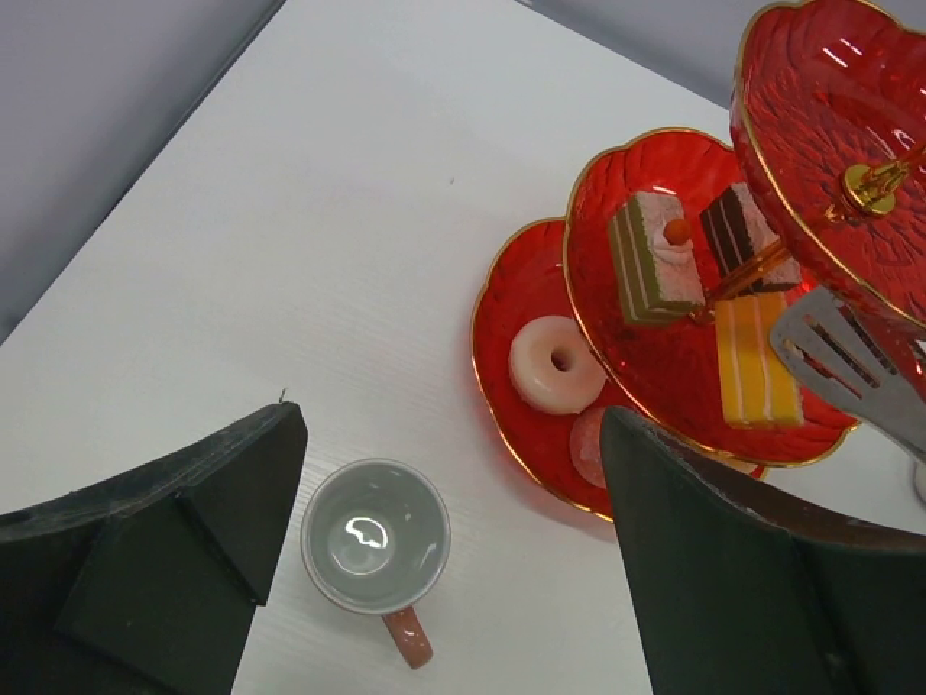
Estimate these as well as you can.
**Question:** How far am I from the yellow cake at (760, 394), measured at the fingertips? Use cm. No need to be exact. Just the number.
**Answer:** 20

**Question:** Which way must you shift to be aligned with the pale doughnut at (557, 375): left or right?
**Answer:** right

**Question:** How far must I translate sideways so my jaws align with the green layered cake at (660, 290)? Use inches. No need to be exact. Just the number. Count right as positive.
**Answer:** 4

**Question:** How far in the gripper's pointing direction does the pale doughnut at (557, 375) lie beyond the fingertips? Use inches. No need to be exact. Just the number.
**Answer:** 6

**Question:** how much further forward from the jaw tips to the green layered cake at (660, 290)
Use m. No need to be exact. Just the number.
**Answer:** 0.12

